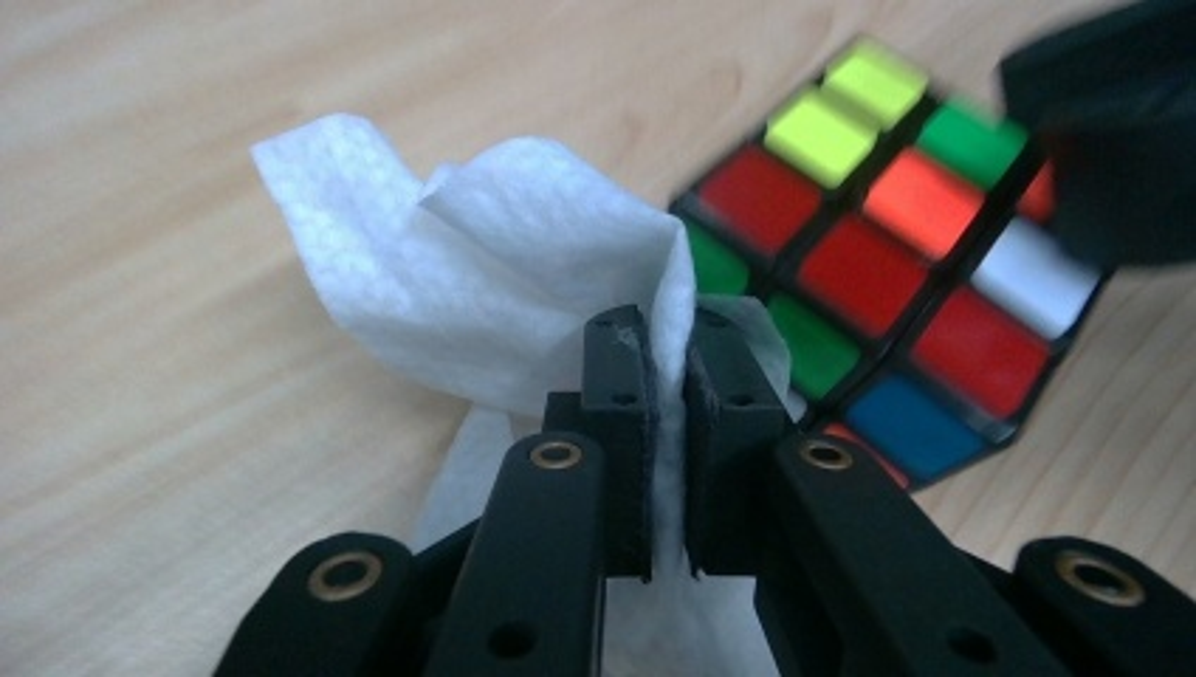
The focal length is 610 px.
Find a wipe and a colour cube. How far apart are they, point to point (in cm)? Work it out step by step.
Wipe: at (466, 263), depth ≈ 8.7 cm
Colour cube: at (864, 218), depth ≈ 9.0 cm
Offset across the image ≈ 5.8 cm
Depth offset = 9.0 - 8.7 = 0.3 cm
Distance = √(offset across the image² + depth offset²) = √(5.8² + 0.3²) = 5.8 cm
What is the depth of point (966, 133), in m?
0.100
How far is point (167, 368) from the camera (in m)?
0.128
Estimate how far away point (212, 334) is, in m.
0.133
